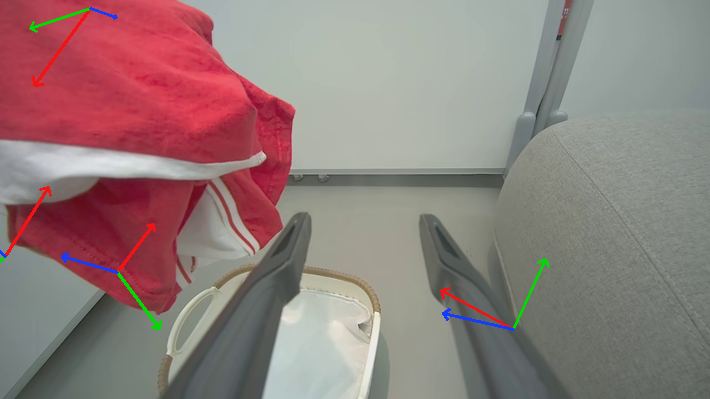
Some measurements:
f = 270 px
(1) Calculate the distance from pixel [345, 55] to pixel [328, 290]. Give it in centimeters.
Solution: 52.1 cm
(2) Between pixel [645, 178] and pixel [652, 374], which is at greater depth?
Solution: pixel [645, 178]
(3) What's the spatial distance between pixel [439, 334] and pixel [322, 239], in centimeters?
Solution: 36.5 cm
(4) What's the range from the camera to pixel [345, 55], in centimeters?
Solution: 63.6 cm
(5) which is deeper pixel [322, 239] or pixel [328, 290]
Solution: pixel [322, 239]
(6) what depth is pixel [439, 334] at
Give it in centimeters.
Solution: 50.2 cm
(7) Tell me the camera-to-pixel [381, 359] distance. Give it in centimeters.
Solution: 48.3 cm
